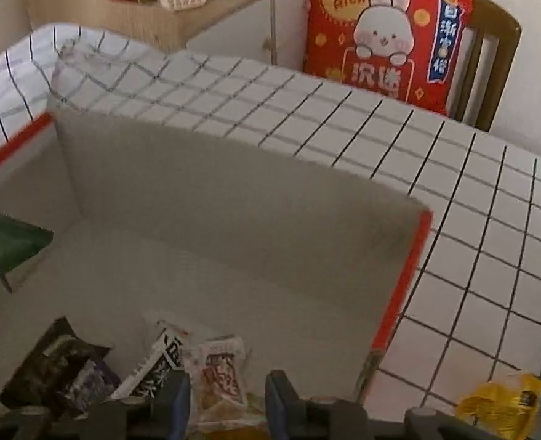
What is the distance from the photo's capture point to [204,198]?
12.01 inches

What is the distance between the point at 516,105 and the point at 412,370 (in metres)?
0.96

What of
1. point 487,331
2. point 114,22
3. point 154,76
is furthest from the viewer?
point 114,22

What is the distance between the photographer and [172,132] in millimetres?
283

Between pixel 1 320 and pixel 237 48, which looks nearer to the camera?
pixel 1 320

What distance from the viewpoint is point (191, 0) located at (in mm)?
674

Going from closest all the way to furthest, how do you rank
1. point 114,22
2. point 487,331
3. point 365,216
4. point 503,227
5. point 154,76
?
point 365,216 → point 487,331 → point 503,227 → point 154,76 → point 114,22

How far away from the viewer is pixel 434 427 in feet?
0.26

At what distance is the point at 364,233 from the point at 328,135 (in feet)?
0.73

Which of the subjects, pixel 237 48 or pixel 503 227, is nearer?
pixel 503 227

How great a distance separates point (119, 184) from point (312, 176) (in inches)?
6.15

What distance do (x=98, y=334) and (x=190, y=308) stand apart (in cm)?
6.7

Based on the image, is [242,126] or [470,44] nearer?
[242,126]

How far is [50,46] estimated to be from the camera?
55.5cm

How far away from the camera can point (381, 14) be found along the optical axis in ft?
2.89

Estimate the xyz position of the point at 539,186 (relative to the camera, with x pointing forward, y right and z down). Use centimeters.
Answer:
(41.6, 27.8, -4.2)

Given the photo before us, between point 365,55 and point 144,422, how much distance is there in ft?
3.14

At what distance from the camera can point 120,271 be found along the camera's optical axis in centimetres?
33.3

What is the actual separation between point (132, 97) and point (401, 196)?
1.314 ft

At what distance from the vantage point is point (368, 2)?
0.88 metres

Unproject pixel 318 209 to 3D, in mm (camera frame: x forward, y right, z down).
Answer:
(266, 28, -6)

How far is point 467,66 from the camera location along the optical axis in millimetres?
937

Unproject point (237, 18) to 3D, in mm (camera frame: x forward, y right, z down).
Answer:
(724, -50, -343)
